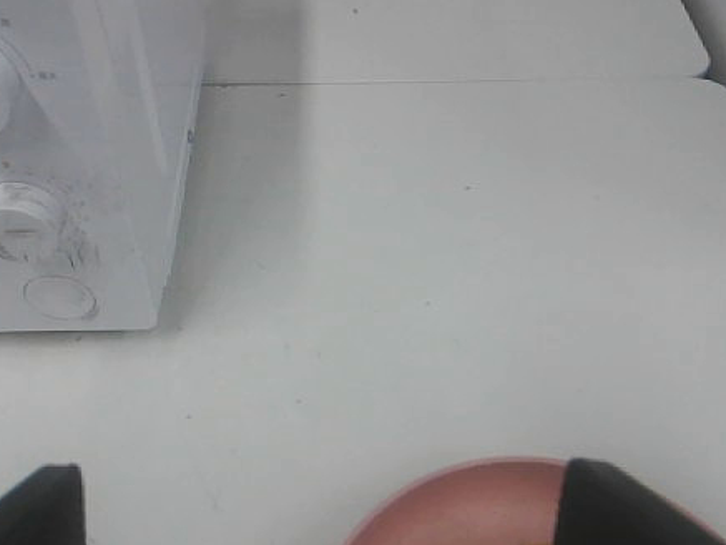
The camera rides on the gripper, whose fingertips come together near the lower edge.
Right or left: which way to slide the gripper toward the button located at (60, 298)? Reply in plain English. Relative to my fingers, the button located at (60, 298) is on my left.
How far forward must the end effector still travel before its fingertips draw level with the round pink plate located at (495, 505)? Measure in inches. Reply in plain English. Projected onto the approach axis, the distance from the fingertips to the round pink plate located at (495, 505) comes to 8.9 in.
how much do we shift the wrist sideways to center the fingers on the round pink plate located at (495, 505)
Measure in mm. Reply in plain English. Seen from the wrist camera, the round pink plate located at (495, 505) is offset from the fingertips by 87 mm to the right.
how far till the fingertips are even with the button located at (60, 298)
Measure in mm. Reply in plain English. For the fingertips to be even with the button located at (60, 298), the arm must advance 309 mm.
